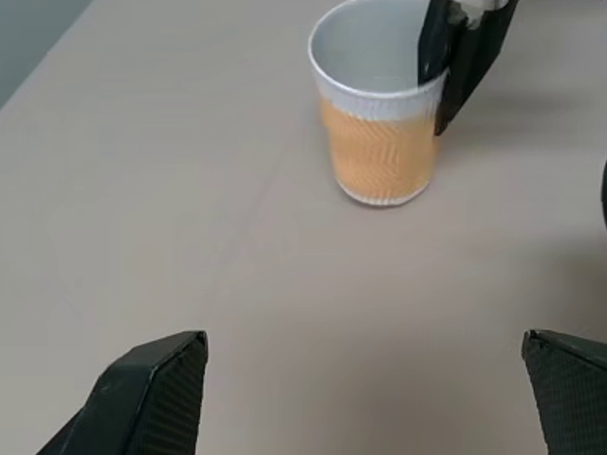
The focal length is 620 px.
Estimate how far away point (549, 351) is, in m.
0.10
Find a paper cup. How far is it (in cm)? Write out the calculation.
Location: (363, 44)
Endpoints: (323, 112), (442, 87)
Size in pixels = sqrt((442 - 323)^2 + (112 - 87)^2) = 122 px
Physical size ≈ 6.0 cm
Distance from the camera = focal length * physical size / size in pixels = 620 * 6.0 / 122 = 30.5 cm
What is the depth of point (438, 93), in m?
0.29
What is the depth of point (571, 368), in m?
0.09
